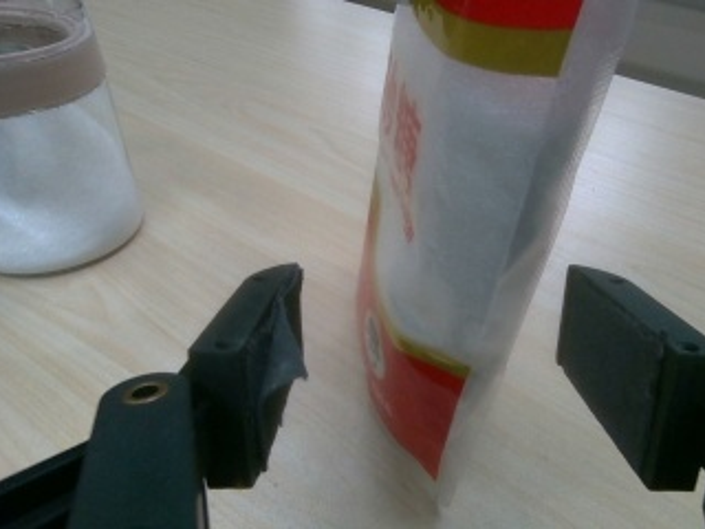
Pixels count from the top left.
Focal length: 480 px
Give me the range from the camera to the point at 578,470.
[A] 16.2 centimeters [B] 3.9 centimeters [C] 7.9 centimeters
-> [A]
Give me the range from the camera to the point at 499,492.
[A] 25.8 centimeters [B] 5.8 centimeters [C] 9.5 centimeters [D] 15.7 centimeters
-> [D]
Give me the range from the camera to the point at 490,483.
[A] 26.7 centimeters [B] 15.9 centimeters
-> [B]
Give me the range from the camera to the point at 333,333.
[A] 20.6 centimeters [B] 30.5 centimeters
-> [A]
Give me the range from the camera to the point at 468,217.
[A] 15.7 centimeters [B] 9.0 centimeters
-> [B]
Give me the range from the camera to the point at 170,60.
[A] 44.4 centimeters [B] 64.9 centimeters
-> [A]
